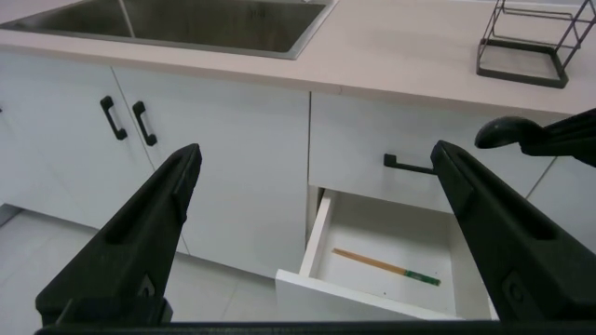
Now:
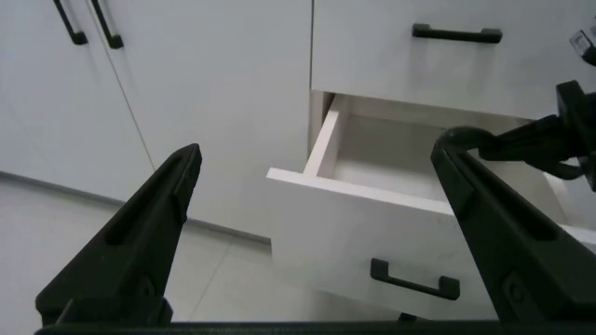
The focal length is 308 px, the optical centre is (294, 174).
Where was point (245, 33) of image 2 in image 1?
[257, 146]
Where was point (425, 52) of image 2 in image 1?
[394, 172]
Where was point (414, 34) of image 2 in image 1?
[385, 163]
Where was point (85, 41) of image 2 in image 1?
[125, 136]
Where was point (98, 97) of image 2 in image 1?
[132, 171]
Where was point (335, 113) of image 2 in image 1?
[328, 200]
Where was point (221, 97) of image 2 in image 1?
[236, 182]
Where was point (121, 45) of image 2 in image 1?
[156, 142]
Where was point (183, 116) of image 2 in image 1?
[204, 191]
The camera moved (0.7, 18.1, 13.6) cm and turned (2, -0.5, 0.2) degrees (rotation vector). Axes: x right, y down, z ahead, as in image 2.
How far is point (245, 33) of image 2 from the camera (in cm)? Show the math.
Match in image 1: (257, 146)
Lens distortion: small
Corrected for the turn = (257, 146) rotated by (-2, 0.5, -0.2) degrees = (260, 157)
Shift in y = 157 - 33 = 124 px
Pixels from centre = 157 - 174 = -17 px
Depth = (focal length * move down - pixels from centre * move ahead) / shift = (308 * 18.1 - (-17) * 13.6) / 124 = (5574.8 - (-231.2)) / 124 = 5806 / 124 = 46.8 cm
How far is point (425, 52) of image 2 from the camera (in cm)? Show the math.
Match in image 1: (394, 172)
Lens distortion: small
Corrected for the turn = (394, 172) rotated by (-2, 0.5, -0.2) degrees = (397, 182)
Shift in y = 182 - 52 = 130 px
Pixels from centre = 182 - 174 = 8 px
Depth = (focal length * move down - pixels from centre * move ahead) / shift = (308 * 18.1 - 8 * 13.6) / 130 = (5574.8 - 108.8) / 130 = 5466 / 130 = 42.0 cm
